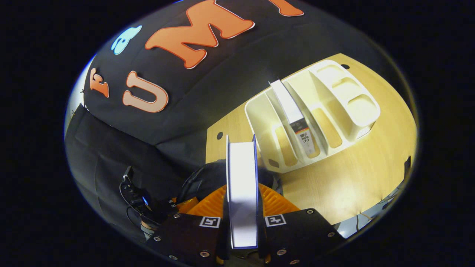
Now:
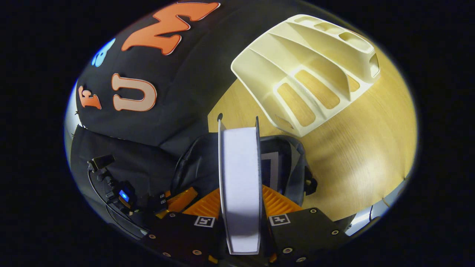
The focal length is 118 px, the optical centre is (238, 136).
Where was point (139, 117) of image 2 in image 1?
[144, 116]
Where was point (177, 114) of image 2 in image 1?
[181, 122]
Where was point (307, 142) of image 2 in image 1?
[285, 177]
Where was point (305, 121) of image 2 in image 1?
[289, 162]
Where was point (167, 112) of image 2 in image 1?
[172, 118]
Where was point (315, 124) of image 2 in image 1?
[296, 166]
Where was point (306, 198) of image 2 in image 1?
hidden
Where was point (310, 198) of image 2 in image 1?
hidden
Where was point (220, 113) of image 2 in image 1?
[220, 132]
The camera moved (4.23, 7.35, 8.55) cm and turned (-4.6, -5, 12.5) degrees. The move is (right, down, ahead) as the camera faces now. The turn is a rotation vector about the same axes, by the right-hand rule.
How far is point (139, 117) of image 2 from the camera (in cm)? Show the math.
Match in image 1: (144, 116)
Lens distortion: too large to triangulate
Estimated depth ≈ 54.3 cm
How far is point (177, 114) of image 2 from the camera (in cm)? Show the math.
Match in image 1: (181, 122)
Lens distortion: too large to triangulate
Estimated depth ≈ 67.0 cm
